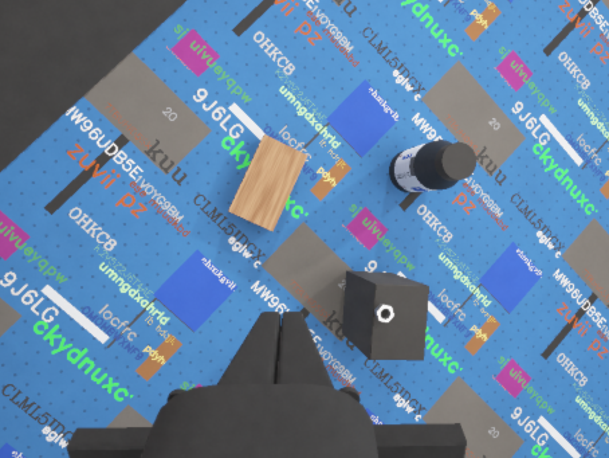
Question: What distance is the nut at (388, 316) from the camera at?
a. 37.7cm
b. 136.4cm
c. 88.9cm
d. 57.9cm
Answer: a. 37.7cm

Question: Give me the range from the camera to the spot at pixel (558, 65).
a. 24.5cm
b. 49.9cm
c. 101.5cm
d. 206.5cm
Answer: b. 49.9cm

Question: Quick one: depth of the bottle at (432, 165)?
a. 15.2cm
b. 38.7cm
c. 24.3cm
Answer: b. 38.7cm

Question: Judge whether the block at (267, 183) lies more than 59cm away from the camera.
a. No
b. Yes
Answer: a. No

